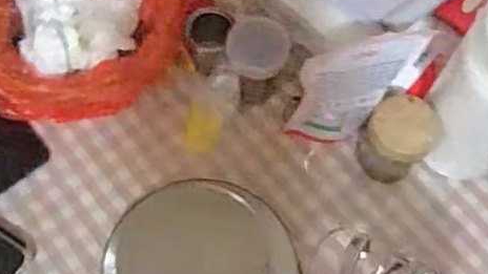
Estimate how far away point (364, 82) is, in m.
0.627
